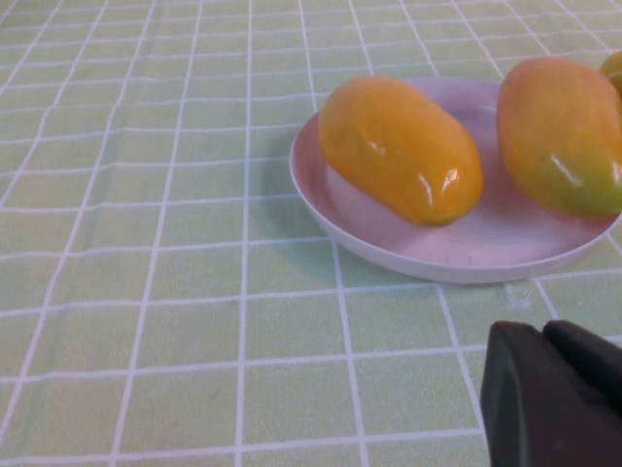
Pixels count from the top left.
How far is the pink plate located at (457, 264) from where the picture was taken? No need to be exact. Spell it out.
Answer: Thirty centimetres
Give me the depth of the point at (291, 262). No need to be exact. Spell it out.
Answer: Thirty-one centimetres
Estimate how far from the lens the point at (466, 30) is. No need to be exact. Spell it out.
Answer: Fifty-two centimetres
Am I right that the point at (545, 402) is closer to the camera than the point at (415, 89), or not? Return a boolean.
Answer: True
